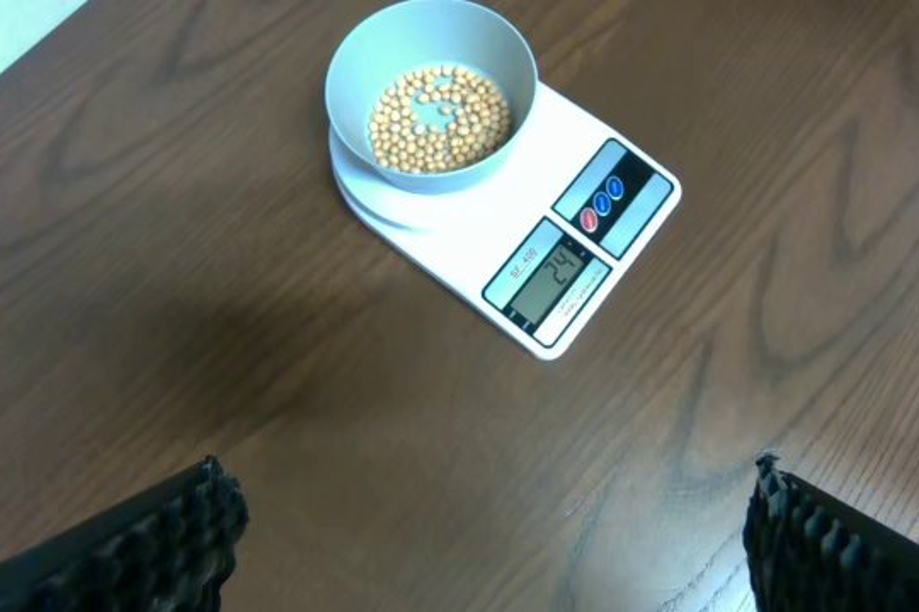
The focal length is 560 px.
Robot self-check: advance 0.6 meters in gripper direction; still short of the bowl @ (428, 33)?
Nope
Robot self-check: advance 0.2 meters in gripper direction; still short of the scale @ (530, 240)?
Yep
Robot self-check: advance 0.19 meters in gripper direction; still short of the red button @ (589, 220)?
Yep
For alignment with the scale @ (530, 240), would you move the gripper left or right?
right
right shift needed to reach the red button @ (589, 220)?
Yep
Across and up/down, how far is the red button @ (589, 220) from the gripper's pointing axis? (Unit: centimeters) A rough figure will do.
right by 6, down by 3
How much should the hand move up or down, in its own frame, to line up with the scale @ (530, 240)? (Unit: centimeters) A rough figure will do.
down by 4
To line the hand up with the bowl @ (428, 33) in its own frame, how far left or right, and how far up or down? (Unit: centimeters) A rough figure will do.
left by 4, up by 7
